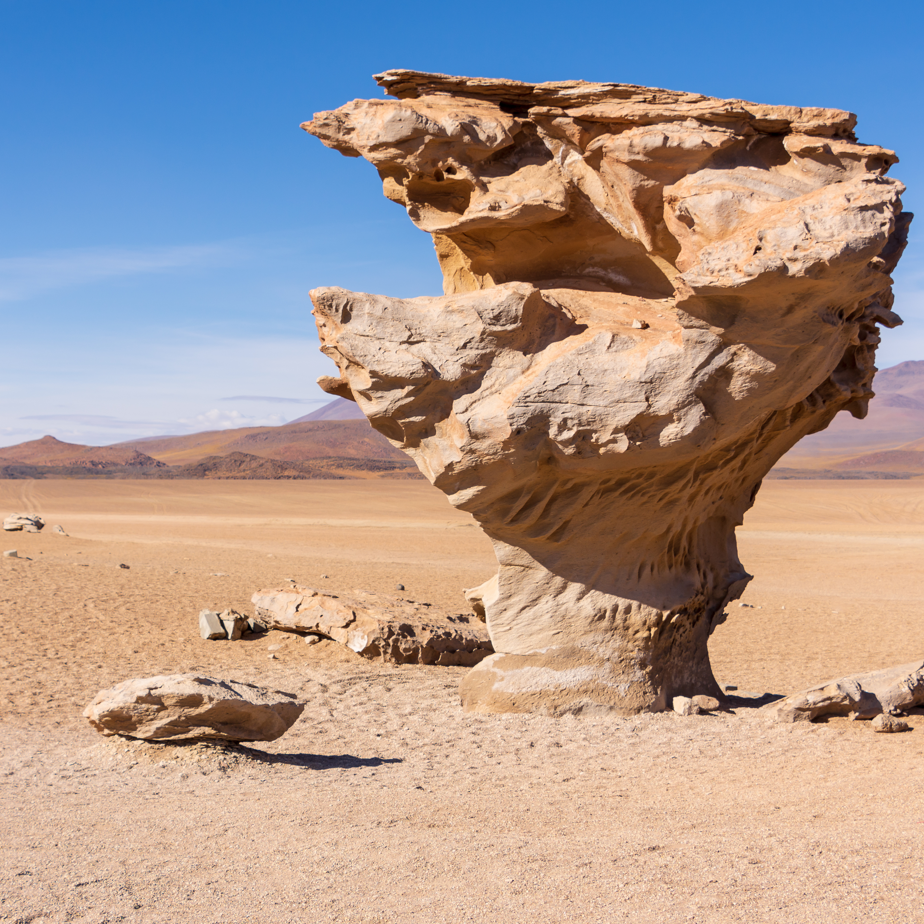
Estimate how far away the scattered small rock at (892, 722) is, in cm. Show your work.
Edge pixels: (871, 723), (907, 723)
Real size: about 29.2 cm
Size in pixels = 907 - 871 = 36 px
Focal length: about 950 px
Depth = focal length * real size / size in pixels = 950 * 29.2 / 36 = 770.6 cm
